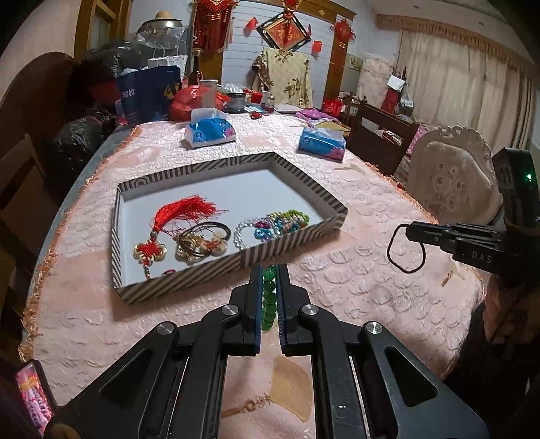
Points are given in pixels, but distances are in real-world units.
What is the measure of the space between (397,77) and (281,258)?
3.89 m

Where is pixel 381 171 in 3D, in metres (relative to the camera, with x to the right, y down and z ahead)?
(0.573, -0.251, 0.912)

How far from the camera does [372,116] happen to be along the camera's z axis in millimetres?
922

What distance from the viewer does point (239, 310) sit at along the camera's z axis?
0.08m

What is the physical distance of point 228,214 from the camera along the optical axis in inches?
12.61

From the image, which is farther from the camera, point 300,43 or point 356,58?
point 356,58

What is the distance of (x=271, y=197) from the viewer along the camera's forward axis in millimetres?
368

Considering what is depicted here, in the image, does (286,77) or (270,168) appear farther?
(286,77)

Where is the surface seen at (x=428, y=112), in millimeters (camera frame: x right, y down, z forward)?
(2562, -1723, 2201)

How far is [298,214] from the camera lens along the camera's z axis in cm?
31.0

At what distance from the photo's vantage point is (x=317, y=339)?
6.4 cm

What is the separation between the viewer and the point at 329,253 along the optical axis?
0.917 feet

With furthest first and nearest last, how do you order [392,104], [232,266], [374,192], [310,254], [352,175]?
[392,104]
[352,175]
[374,192]
[310,254]
[232,266]

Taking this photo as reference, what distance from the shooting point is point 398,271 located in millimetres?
266

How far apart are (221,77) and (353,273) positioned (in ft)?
9.59

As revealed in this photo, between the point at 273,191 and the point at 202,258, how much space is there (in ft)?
0.62

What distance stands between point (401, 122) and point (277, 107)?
2117mm

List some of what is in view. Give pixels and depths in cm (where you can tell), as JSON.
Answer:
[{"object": "pink tablecloth", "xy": [354, 280], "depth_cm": 25.0}, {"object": "black hair tie", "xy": [405, 250]}, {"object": "striped box", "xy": [209, 270], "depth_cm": 21.6}, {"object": "red tassel knot", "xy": [176, 216], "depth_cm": 30.3}, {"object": "phone", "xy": [32, 395]}, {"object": "green bead bracelet", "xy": [269, 297]}]
